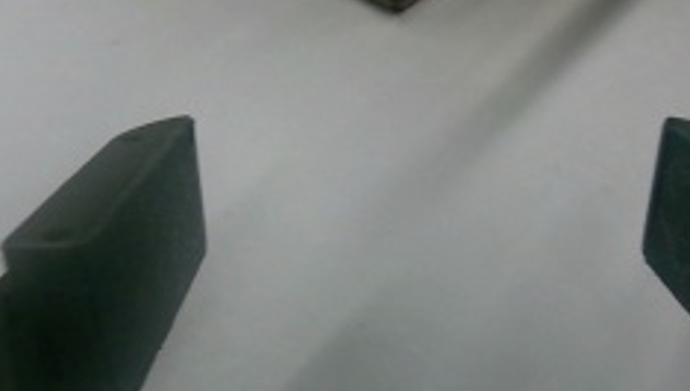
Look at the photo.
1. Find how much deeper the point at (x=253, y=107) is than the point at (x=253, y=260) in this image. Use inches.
1.1
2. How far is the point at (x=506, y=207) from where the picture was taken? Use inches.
5.4
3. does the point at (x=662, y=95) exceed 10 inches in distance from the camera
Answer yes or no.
no
